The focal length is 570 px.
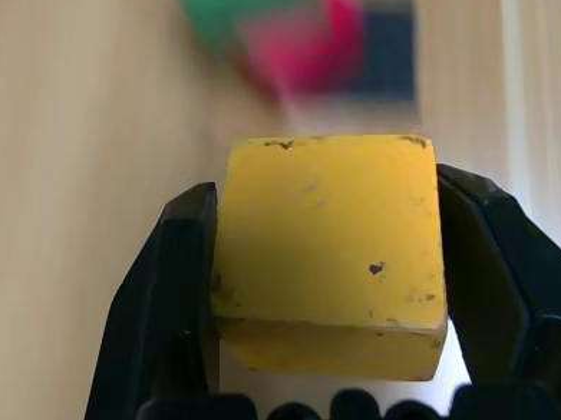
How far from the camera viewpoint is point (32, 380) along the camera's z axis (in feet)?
0.670

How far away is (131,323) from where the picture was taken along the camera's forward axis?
8.6 cm

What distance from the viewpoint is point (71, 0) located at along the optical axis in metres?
0.243

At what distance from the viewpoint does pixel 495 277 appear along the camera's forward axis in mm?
91

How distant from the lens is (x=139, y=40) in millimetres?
235

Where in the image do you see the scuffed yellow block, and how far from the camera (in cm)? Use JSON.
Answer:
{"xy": [327, 247], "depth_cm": 10.2}

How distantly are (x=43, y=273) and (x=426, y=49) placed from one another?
17.1 centimetres

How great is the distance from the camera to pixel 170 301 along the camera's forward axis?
0.285 feet

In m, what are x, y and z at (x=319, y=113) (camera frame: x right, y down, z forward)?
(0.015, -0.037, 0.218)

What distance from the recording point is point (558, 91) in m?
0.211

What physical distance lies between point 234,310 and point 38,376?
0.139 meters

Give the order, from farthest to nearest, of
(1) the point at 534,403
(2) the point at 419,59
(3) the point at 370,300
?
(2) the point at 419,59, (3) the point at 370,300, (1) the point at 534,403

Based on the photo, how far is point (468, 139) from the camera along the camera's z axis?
210mm

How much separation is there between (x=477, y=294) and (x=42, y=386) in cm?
16.5

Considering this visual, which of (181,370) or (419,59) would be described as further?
(419,59)

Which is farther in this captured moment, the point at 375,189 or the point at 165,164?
the point at 165,164

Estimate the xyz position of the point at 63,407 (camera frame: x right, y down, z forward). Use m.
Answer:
(-0.076, 0.070, 0.200)
